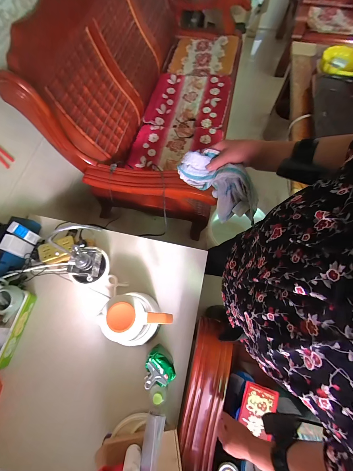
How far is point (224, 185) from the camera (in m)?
0.48
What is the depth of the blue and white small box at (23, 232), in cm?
76.3
